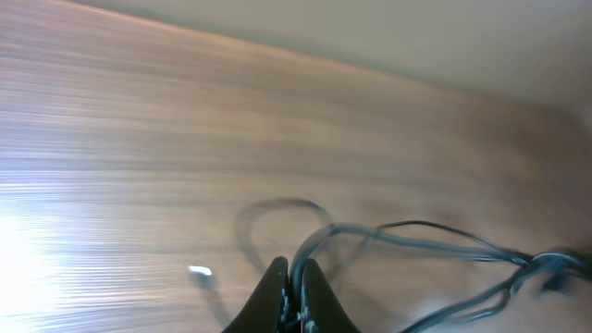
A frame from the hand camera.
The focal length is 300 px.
1. The spot at pixel (456, 211) is less than 1 m from camera, true? Return a boolean.
True
2. I want to know how far the spot at pixel (462, 302) is from the camera. Give it in m.
0.417
3. From where this photo was taken, how far away is the spot at pixel (523, 189), in m?
0.571
4. Distance of the spot at pixel (407, 25) from the lens, in m?
0.494
